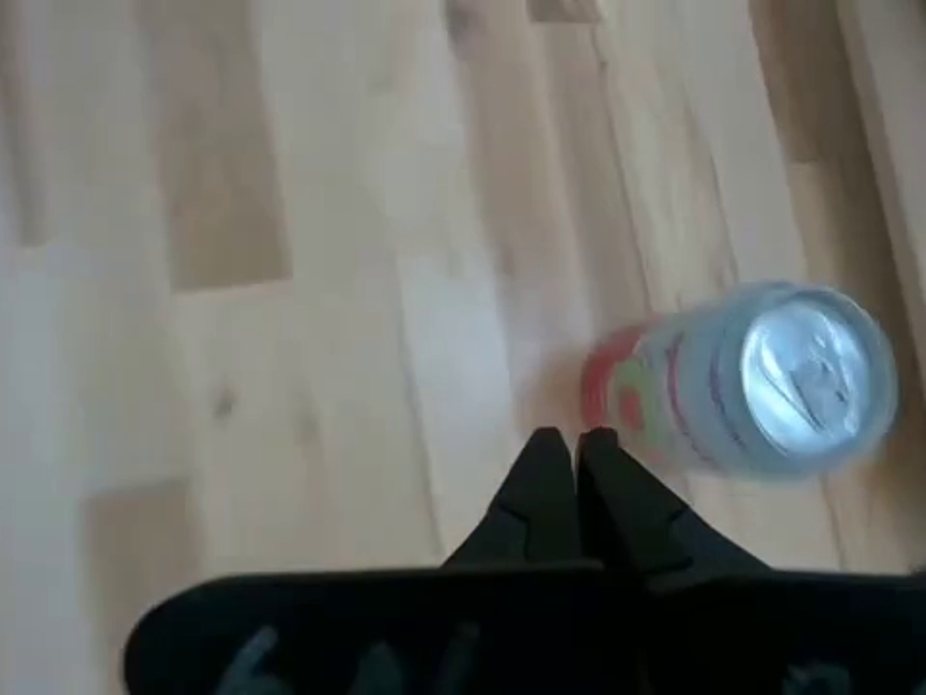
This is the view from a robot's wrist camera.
I need the width of the can @ <743, 387>.
Answer: 5.8 centimeters.
In this picture, how far from the camera is the can @ <743, 387>?
Answer: 18.3 centimeters.
